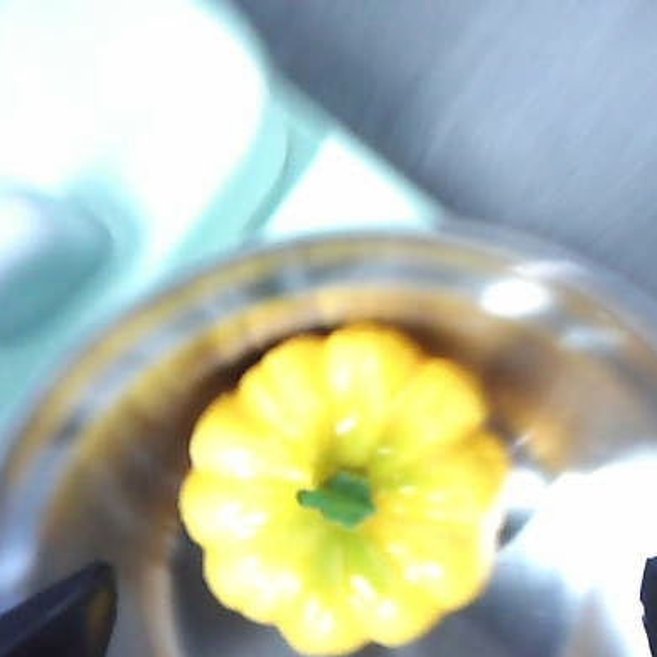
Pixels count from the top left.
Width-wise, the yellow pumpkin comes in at 0.072 m.
